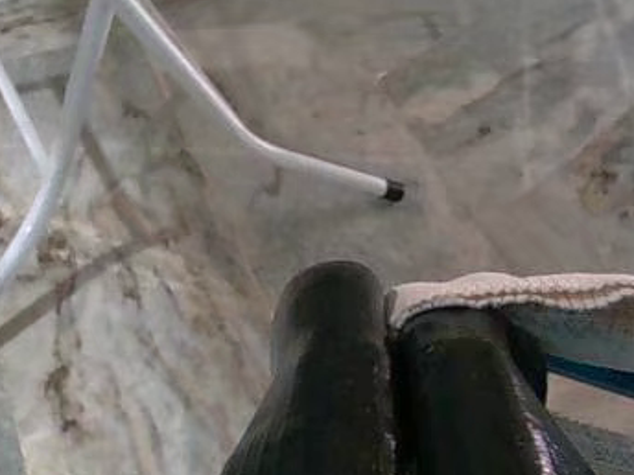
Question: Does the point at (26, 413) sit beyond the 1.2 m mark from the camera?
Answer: No.

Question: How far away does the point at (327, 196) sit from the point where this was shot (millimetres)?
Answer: 1021

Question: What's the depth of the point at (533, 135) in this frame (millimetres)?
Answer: 1115

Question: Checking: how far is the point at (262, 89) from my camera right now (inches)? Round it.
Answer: 45

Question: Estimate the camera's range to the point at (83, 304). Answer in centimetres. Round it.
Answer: 90

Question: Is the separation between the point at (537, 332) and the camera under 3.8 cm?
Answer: No.

